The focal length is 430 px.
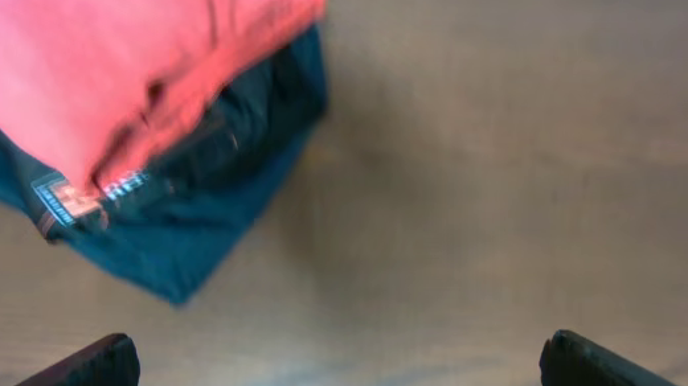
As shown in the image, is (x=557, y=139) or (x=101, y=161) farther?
(x=557, y=139)

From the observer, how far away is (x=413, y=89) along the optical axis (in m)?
0.430

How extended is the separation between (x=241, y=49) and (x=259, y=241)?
16.0 centimetres

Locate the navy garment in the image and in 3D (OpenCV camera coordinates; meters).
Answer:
(187,234), at (-0.117, 0.031, 0.319)

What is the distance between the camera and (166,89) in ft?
0.909

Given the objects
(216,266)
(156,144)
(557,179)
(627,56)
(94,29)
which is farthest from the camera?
(627,56)

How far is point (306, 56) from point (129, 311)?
25.4 centimetres

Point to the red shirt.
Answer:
[89, 56]

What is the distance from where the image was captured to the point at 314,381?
1.109 ft

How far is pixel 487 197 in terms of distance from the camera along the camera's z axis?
1.297ft

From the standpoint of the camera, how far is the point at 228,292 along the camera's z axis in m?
0.358

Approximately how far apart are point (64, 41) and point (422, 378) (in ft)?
1.116

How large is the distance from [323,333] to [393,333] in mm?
58

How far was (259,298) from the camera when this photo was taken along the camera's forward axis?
358mm

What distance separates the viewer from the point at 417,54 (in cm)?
44.3

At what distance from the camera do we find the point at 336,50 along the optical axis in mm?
442

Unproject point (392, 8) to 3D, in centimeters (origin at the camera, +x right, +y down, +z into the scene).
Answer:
(5.2, -19.6, 46.2)

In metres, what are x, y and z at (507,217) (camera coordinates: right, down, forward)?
(0.148, 0.022, 0.390)
